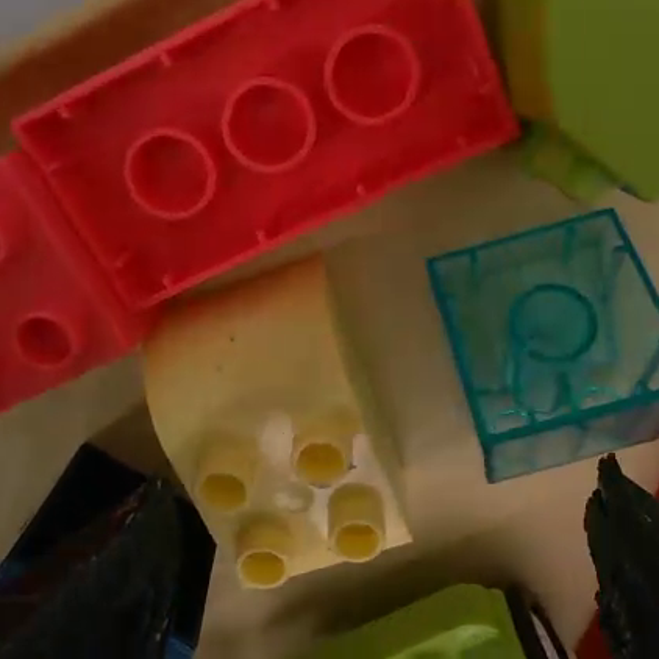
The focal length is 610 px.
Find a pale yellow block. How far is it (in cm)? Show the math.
Location: (274, 409)
Endpoints: (223, 295), (312, 570)
Span in the image = √((312 − 223)² + (570 − 295)²) = 289 px
Actual span ≈ 5.0 cm
Distance from the camera = focal length × actual span / span in the image = 610 × 5.0 / 289 = 10.6 cm
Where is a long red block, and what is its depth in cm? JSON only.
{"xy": [269, 121], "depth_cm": 8.9}
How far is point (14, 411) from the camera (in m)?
0.12
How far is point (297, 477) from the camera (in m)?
0.10
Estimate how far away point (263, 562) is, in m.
0.11
